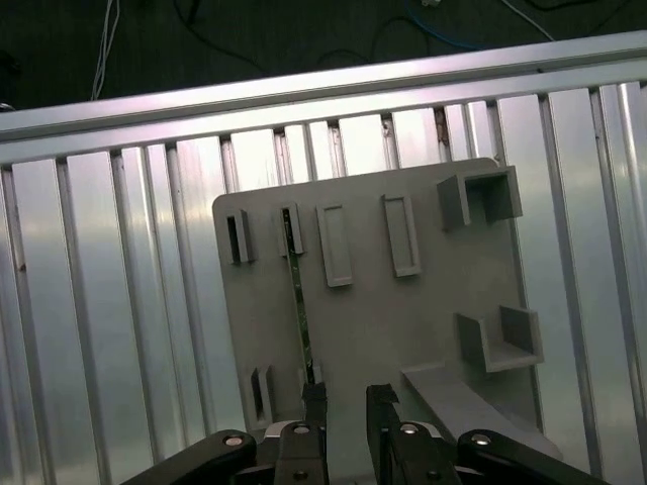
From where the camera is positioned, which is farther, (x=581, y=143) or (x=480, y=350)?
(x=581, y=143)

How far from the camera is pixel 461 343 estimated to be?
0.28m

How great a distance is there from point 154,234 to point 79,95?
3.502ft

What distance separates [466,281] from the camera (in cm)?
28.2

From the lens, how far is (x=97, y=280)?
0.28 metres

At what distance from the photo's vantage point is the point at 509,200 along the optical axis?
25.0cm

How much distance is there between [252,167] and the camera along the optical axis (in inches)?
11.35

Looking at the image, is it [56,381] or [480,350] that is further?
[56,381]

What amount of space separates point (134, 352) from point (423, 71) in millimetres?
290

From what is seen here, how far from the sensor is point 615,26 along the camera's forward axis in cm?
115.4

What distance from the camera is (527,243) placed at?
292 mm

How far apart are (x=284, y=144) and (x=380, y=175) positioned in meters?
0.07

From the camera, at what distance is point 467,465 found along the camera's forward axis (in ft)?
0.35

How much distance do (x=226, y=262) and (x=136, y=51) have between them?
108.9cm

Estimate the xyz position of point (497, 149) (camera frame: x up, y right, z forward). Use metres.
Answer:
(0.073, 0.130, 0.295)

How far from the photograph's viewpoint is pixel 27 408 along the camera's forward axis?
0.927 feet

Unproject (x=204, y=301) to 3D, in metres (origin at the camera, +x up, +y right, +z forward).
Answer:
(-0.039, -0.085, 0.286)

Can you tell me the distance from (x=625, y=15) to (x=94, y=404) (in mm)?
1571

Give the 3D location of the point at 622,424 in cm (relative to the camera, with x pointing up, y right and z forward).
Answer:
(-13.1, 22.0, 29.2)

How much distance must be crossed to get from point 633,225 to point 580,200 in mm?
44
